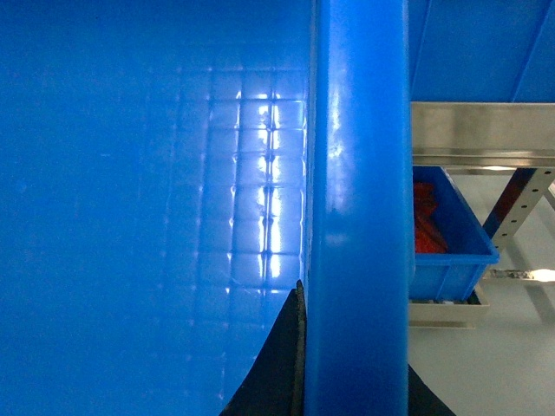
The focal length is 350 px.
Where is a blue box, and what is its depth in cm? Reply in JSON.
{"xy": [447, 276], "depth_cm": 83.8}
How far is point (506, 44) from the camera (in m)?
0.400
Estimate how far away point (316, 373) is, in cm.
6.2
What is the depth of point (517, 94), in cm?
44.6
